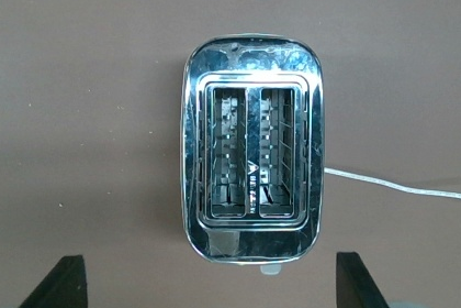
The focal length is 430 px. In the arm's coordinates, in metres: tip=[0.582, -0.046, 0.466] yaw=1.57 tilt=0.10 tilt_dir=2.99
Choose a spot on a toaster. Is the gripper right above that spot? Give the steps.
Toaster: pixel (251, 164)
Spot straight below the gripper: (224, 151)
Gap right in the image ≈ 0.030 m
Gap up in the image ≈ -0.008 m
Image right, in the arm's axes = (cos(yaw), sin(yaw)) = (cos(1.57), sin(1.57)) = (0.001, 1.000)
Image up, in the arm's axes = (-sin(yaw), cos(yaw)) = (-1.000, 0.001)
Move = gap right · image right + gap up · image up = 0.030 · (0.001, 1.000) + (-0.008) · (-1.000, 0.001) = (0.008, 0.030) m
Goal = tip + move = (0.582, -0.046) + (0.008, 0.030) = (0.590, -0.016) m
Distance to move = √(0.008² + 0.030²) = 0.031 m
Lined up (within 0.02 m)? 0.031 ≥ 0.02, so no
